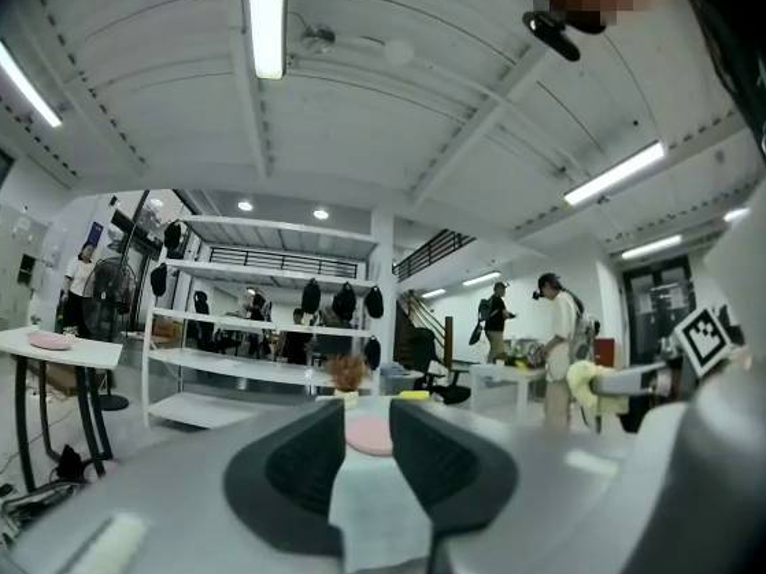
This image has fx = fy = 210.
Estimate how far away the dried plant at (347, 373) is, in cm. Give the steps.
Real span ≈ 15.3 cm
Edge pixels: (329, 373), (365, 373)
Span in pixels = 365 − 329 = 36 px
Depth = focal length × real span ÷ span in pixels = 210 × 15.3 ÷ 36 = 89.2 cm
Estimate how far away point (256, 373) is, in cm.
138.4
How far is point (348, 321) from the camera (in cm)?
161.0
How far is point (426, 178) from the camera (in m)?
2.180
